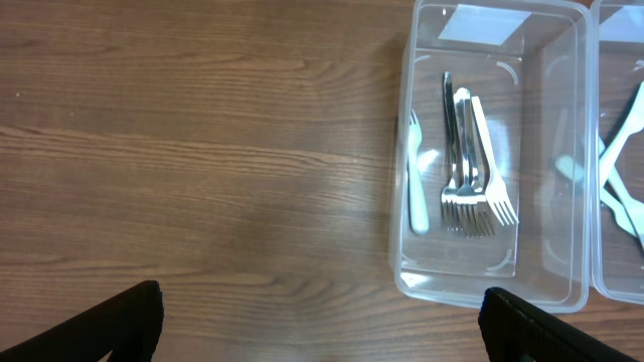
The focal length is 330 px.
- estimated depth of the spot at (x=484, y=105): 42.7 cm.
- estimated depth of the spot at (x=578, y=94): 34.0 cm.
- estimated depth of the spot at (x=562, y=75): 36.5 cm.
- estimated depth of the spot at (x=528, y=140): 42.3 cm.
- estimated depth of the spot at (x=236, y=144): 42.6 cm.
